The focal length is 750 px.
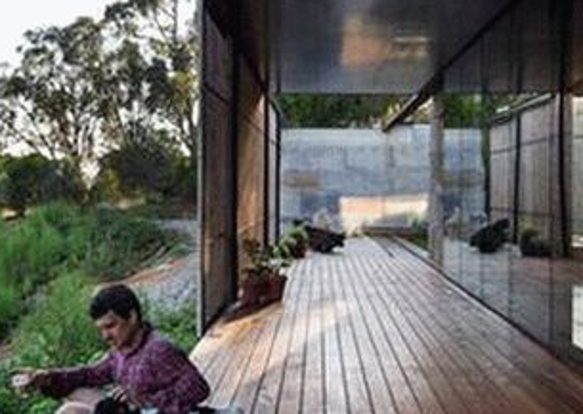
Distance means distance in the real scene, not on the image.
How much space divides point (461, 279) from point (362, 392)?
4286 mm

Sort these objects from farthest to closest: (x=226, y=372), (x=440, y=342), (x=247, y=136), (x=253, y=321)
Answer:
(x=247, y=136) > (x=253, y=321) > (x=440, y=342) > (x=226, y=372)

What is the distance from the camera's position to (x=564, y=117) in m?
4.59

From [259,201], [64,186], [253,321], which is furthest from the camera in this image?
[64,186]

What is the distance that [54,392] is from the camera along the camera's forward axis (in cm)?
264

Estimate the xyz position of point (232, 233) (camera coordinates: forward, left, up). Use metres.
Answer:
(7.34, 0.58, -0.26)

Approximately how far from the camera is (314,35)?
6980mm

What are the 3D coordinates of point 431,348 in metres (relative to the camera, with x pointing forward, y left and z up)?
(5.14, -0.94, -0.95)

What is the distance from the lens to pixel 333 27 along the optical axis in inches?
259

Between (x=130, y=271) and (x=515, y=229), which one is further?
(x=130, y=271)

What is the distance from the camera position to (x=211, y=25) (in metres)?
6.04

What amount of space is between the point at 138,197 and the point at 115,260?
4475mm

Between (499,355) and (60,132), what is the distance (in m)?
15.5

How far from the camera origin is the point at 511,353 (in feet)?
16.2

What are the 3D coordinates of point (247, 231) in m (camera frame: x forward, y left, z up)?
(8.67, 0.51, -0.28)

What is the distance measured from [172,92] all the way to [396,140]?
5578mm

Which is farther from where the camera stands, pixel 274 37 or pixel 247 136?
pixel 247 136

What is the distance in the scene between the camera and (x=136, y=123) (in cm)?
1832

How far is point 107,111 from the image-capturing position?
724 inches

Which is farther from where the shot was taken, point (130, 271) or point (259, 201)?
point (130, 271)

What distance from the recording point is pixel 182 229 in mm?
15392

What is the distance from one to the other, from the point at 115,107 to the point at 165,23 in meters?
2.46

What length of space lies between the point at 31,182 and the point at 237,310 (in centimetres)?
1221
